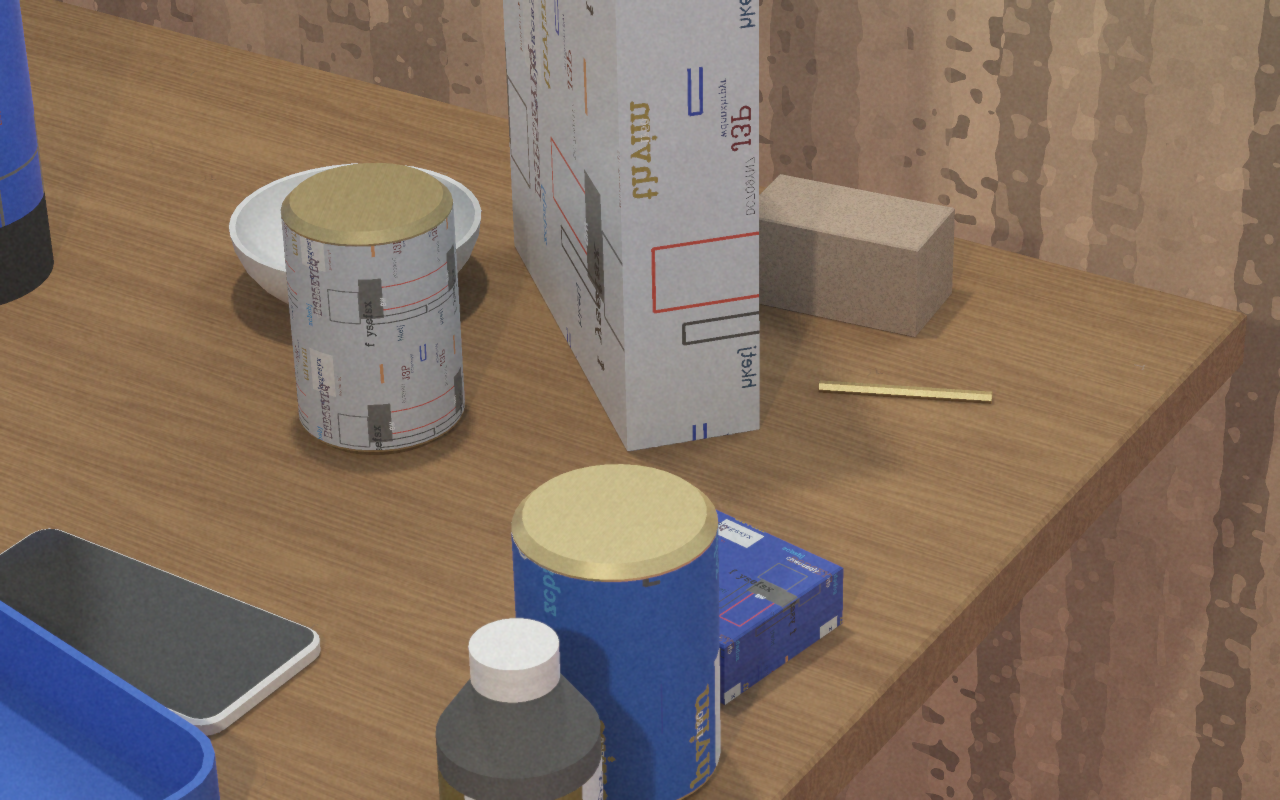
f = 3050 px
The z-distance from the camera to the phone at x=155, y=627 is 4.0 feet.
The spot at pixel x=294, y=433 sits 4.4 feet from the camera.
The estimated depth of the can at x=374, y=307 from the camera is 4.3 feet.
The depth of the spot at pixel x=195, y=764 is 3.6 feet.
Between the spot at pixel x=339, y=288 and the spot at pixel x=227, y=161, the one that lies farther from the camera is the spot at pixel x=227, y=161.
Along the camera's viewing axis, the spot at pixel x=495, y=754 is 3.3 feet out.
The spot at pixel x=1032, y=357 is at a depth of 4.6 feet.
